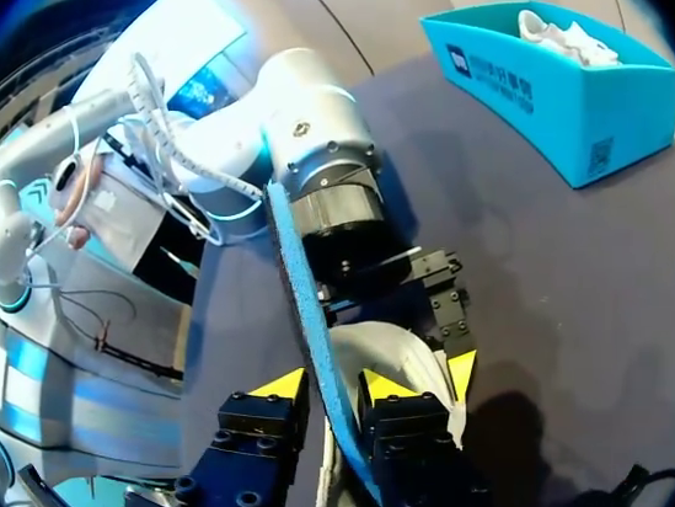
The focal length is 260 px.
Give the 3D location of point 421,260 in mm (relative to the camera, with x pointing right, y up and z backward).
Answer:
(55, -4, -165)

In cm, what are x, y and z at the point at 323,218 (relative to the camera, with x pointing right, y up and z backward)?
(-0.7, 1.9, -13.8)

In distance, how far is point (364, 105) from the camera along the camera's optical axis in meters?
0.505

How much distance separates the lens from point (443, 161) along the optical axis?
0.302 metres

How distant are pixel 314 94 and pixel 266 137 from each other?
0.074 meters

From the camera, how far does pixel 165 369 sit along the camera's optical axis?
3.127 feet

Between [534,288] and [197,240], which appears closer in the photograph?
[534,288]

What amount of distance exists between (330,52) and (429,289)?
1.729 meters

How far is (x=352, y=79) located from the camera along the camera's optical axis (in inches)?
57.12

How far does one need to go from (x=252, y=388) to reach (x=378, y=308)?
188mm

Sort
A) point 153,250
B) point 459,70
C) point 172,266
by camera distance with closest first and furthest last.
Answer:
point 459,70 < point 153,250 < point 172,266

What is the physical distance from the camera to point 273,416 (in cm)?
7.1

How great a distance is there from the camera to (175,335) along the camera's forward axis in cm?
199.6

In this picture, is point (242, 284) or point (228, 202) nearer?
point (228, 202)

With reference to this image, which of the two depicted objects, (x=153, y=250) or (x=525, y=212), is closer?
(x=525, y=212)

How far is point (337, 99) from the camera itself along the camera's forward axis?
0.674 ft

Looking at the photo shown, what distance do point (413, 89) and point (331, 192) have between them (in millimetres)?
457

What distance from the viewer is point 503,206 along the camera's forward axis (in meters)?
0.228

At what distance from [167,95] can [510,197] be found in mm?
1775

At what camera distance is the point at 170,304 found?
206.0cm

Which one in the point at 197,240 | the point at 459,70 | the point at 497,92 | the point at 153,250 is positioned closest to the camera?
the point at 497,92

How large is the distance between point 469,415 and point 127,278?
98.69 inches

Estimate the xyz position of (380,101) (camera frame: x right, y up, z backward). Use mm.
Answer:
(91, 324, -477)
